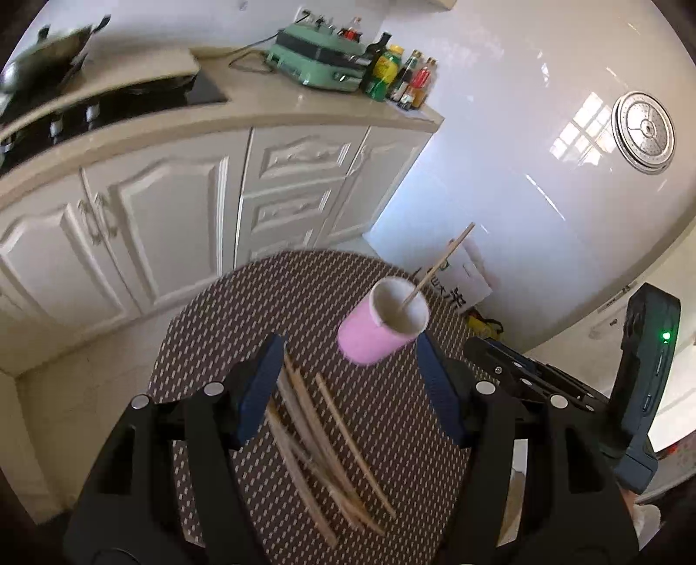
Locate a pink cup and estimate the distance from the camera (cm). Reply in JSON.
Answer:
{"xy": [377, 326], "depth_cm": 28.5}

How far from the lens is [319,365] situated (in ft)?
1.105

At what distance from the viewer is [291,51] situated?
62.3 cm

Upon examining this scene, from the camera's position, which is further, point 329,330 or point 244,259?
point 244,259

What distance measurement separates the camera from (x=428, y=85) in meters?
0.910

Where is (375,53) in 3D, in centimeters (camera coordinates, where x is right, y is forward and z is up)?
(9.4, 75.2, 80.0)

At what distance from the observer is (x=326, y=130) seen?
677mm

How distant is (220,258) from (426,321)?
2.528 ft

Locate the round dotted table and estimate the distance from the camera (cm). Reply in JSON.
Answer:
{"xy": [278, 296], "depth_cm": 37.3}

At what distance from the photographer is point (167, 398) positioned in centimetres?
23.2

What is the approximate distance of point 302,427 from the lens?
0.907ft

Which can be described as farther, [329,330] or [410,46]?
[410,46]

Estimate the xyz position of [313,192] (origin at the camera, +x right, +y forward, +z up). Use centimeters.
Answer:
(-12.4, 89.4, 26.6)

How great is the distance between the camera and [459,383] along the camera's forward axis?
3.23 inches

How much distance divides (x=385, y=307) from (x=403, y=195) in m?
1.028

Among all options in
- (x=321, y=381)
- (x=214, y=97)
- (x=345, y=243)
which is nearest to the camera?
(x=321, y=381)

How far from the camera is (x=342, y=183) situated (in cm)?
94.8

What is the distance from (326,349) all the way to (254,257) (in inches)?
29.06

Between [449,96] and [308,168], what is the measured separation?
689 mm
